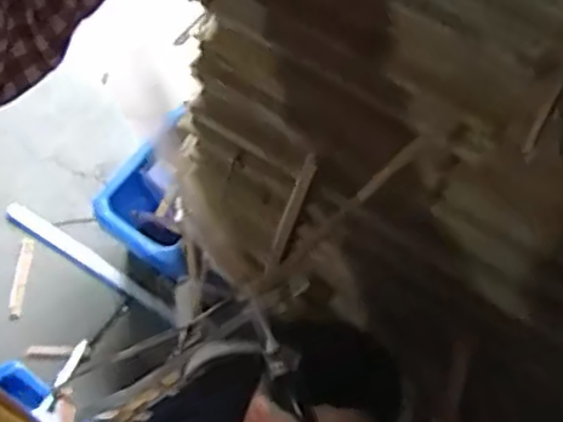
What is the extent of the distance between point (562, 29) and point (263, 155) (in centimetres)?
31.8

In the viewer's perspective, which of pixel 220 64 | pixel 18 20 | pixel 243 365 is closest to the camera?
pixel 18 20

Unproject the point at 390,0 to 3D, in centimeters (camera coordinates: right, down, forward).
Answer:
(7.0, -13.5, 48.4)

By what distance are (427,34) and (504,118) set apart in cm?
7.5

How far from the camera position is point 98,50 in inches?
47.51

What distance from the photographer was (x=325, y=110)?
23.62 inches

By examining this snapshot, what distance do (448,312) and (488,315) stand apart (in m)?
0.038

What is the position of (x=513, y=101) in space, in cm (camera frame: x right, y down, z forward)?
(14.7, -7.0, 48.3)

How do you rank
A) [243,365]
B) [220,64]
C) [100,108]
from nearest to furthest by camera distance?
[243,365] < [220,64] < [100,108]

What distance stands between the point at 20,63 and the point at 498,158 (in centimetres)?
35.5

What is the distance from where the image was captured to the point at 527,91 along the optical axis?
1.542ft

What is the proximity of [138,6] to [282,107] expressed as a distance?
0.662 m

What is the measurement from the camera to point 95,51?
1205 millimetres

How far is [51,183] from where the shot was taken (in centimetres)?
111.4

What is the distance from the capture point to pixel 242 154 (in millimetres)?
708

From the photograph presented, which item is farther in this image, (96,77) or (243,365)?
(96,77)

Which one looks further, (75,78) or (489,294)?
(75,78)

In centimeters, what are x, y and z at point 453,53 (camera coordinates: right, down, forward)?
(11.0, -10.1, 48.5)

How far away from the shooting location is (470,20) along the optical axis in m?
0.462

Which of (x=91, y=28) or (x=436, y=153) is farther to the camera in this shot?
(x=91, y=28)

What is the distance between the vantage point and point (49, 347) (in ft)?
3.262

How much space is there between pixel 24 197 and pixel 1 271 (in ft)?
0.392

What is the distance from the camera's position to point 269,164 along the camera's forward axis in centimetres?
69.6
